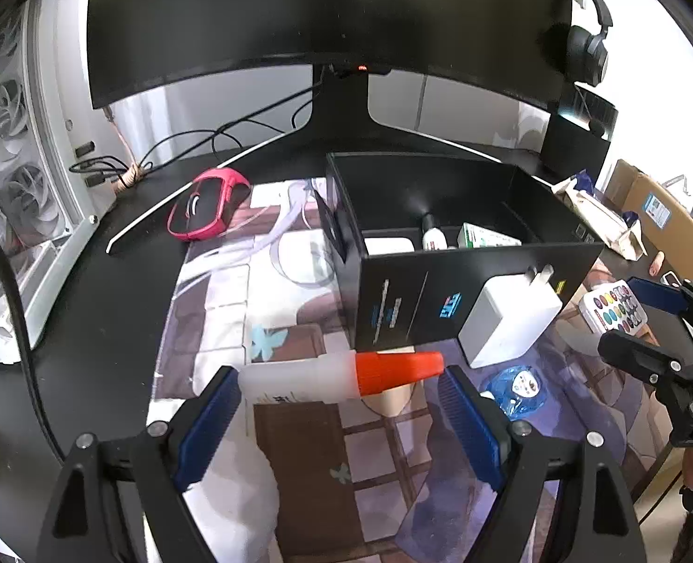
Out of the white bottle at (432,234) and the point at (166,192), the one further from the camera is the point at (166,192).
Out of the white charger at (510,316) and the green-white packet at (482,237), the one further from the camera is the green-white packet.
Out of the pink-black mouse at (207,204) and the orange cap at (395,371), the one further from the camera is the pink-black mouse.
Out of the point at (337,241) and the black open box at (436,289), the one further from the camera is the point at (337,241).
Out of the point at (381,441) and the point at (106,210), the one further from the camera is the point at (106,210).
